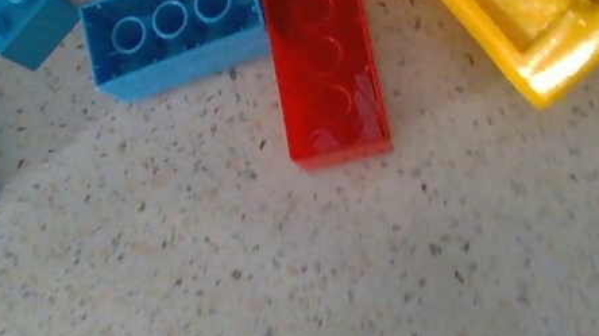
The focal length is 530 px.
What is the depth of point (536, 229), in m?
0.171
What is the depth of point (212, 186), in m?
0.196
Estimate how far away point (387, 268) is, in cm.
18.1
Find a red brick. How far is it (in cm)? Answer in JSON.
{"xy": [324, 54], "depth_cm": 16.7}
